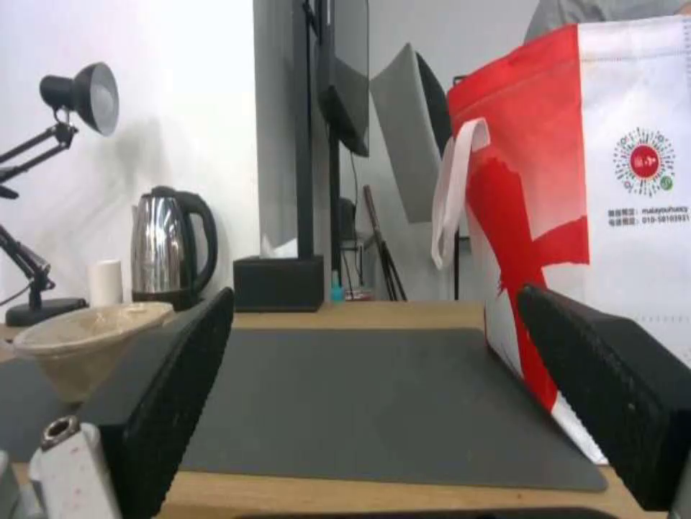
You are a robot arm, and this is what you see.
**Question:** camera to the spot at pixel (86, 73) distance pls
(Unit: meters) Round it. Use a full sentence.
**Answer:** The distance from the camera to the spot at pixel (86, 73) is 0.76 meters.

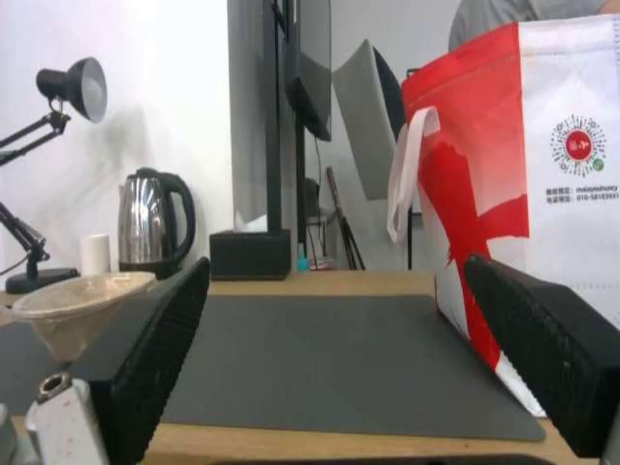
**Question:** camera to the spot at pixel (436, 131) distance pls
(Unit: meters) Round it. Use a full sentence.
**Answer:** The distance from the camera to the spot at pixel (436, 131) is 0.36 meters.

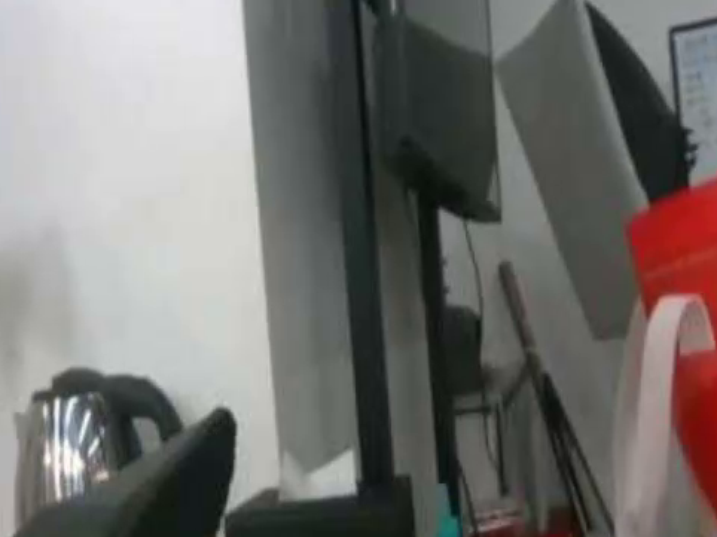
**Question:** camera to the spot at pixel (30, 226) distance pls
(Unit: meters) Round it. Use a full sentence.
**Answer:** The distance from the camera to the spot at pixel (30, 226) is 1.08 meters.

